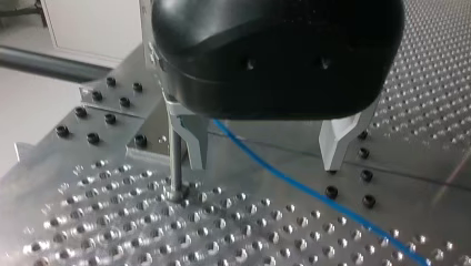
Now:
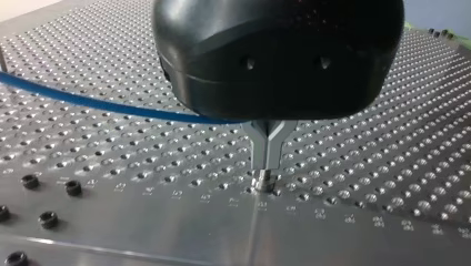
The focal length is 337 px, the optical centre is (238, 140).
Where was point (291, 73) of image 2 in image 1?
on the gripper
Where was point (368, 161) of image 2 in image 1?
out of view
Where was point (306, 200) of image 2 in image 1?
out of view
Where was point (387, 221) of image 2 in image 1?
out of view
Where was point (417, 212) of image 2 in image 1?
out of view
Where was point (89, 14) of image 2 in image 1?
out of view
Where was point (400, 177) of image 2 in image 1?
out of view
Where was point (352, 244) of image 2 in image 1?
out of view
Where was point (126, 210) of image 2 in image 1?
[402, 150]
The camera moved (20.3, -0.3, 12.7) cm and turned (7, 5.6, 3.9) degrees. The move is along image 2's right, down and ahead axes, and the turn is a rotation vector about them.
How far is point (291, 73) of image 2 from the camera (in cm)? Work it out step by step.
Match in image 1: it moves with the camera, so can't triangulate
Depth by eye ≈ 8.3 cm
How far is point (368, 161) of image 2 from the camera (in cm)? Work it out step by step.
Match in image 1: out of view, so can't triangulate
Depth by eye ≈ 29.5 cm
